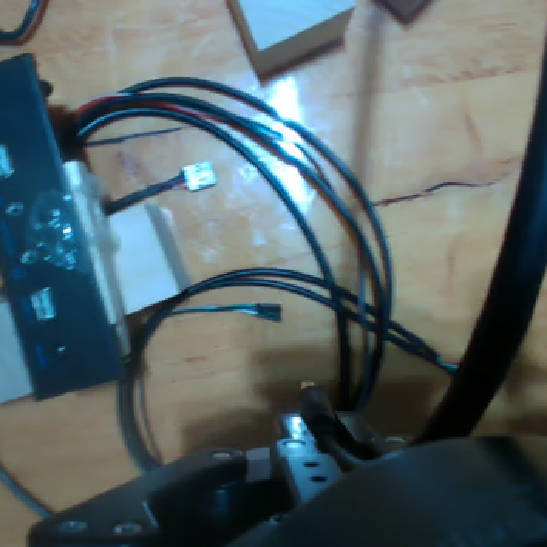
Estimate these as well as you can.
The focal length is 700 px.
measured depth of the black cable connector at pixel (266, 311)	38.0 centimeters
